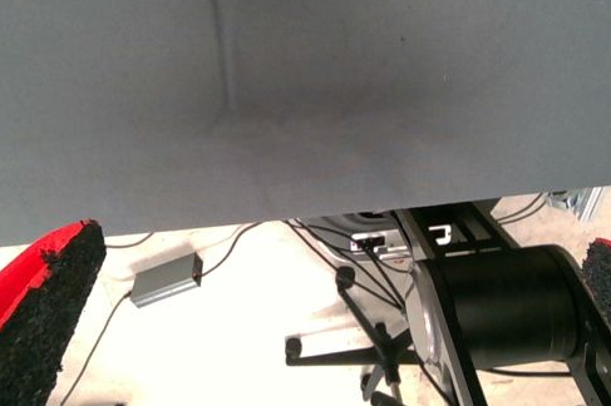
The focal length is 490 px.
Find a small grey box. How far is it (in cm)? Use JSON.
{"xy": [176, 276], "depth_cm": 139.7}
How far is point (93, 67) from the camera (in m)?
0.18
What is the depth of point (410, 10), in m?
0.18
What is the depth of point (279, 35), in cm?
18.2
